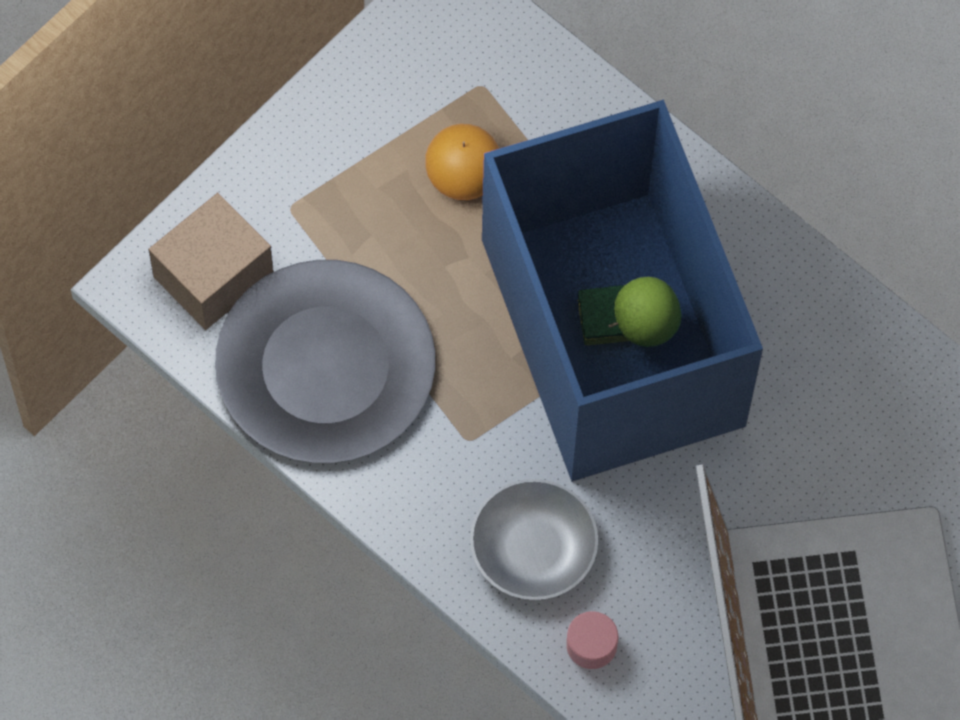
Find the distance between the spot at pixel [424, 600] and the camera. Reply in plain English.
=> Around 12.4 ft.
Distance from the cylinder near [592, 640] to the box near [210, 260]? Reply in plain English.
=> Roughly 1.9 ft in a straight line.
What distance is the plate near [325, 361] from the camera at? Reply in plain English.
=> Maybe 12.7 ft.
